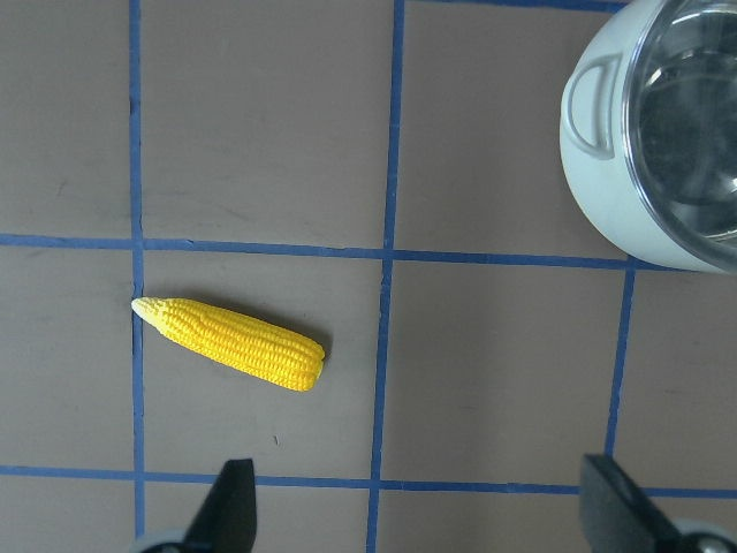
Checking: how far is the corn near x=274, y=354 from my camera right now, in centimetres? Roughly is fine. 48
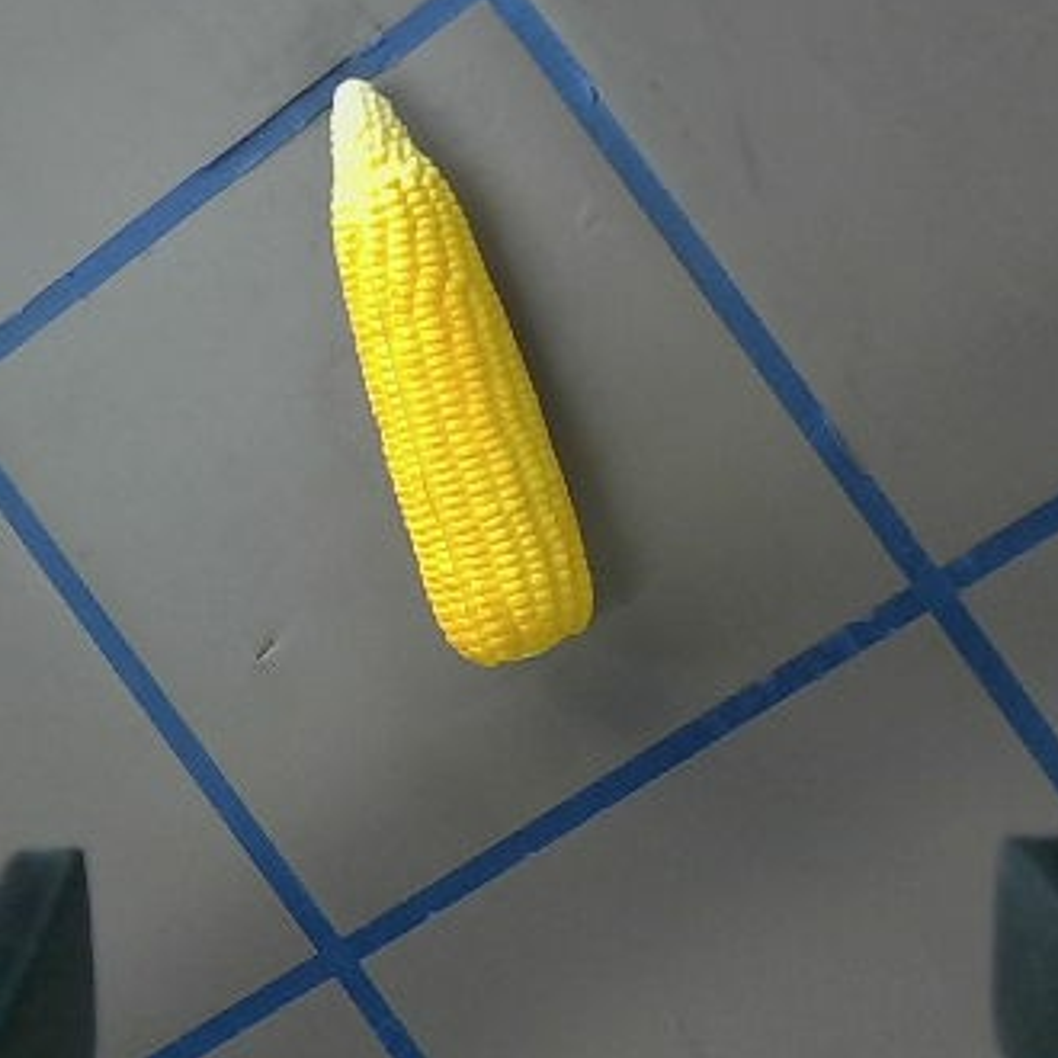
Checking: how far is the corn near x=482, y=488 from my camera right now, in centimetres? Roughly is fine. 44
